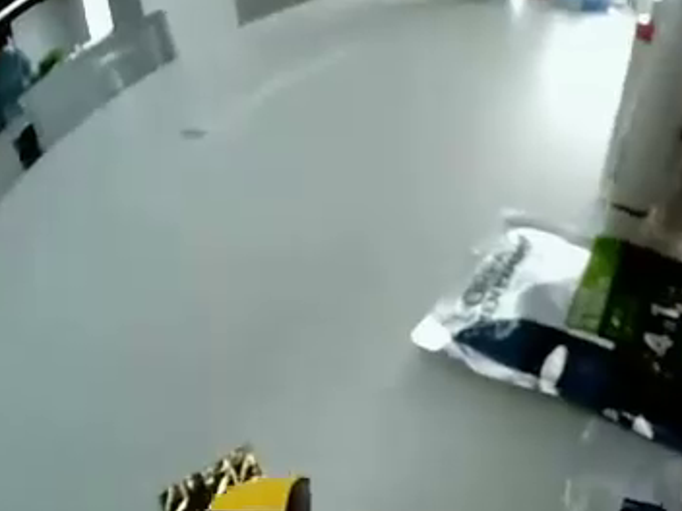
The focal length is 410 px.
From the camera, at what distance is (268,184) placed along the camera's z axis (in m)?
0.328

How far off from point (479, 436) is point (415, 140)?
0.247 meters

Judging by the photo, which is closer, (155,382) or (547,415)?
(547,415)

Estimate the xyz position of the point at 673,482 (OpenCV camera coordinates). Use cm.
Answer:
(13.0, 9.5, 10.7)

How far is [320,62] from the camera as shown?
1.805 feet

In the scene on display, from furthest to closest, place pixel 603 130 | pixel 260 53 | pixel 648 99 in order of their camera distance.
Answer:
pixel 260 53, pixel 603 130, pixel 648 99

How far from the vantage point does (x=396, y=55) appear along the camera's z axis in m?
0.517

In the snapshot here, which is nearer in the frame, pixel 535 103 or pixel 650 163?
pixel 650 163

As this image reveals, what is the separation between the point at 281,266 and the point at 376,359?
93 mm

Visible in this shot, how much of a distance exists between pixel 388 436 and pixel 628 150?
181 mm

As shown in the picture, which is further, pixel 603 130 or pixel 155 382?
pixel 603 130

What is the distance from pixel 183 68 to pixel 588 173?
82.8cm

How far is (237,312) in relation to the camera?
0.237m

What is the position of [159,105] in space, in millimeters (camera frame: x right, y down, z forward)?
(-323, -248, 614)

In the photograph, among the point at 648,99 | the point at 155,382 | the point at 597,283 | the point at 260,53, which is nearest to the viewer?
the point at 648,99

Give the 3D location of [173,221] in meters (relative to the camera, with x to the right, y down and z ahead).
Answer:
(-0.145, -0.031, 0.329)

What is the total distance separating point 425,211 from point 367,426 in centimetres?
14.5

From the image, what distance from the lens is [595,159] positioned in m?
0.269

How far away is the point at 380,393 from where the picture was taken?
0.585 feet

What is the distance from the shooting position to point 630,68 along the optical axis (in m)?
0.174

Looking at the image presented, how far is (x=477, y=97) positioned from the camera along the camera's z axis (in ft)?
1.228

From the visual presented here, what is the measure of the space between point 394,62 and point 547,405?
0.463 metres

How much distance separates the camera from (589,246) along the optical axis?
0.207m
